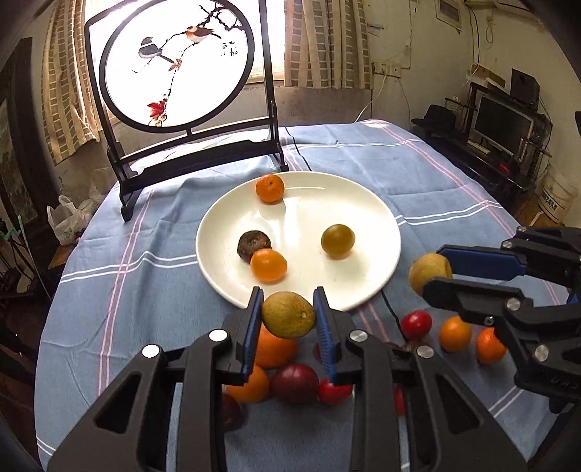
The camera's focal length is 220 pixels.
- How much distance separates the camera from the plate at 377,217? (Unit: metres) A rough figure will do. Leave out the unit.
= 0.29
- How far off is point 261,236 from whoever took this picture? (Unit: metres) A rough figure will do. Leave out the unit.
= 0.27
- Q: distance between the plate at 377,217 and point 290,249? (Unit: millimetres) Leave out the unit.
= 129
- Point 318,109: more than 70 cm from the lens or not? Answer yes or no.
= yes
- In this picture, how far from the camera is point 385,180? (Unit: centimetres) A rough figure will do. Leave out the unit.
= 40
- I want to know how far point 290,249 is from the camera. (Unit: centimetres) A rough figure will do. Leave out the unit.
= 28
